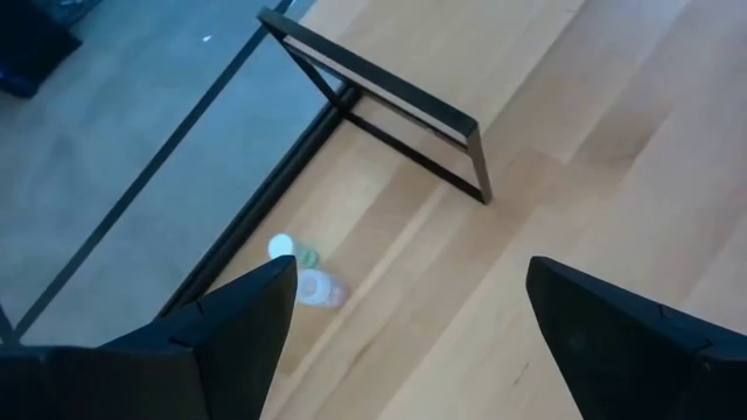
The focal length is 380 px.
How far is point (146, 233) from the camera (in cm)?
161.9
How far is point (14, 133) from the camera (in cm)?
210.4
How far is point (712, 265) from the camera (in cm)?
31.5
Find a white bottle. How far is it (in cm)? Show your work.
Position in the image: (322, 292)
Opposite edges: (320, 307), (324, 272)
Apparent size = √((324 − 320)² + (307 − 272)²) = 35 px
True size ≈ 3.2 cm
Distance from the camera = focal length × true size / apparent size = 380 × 3.2 / 35 = 34.7 cm
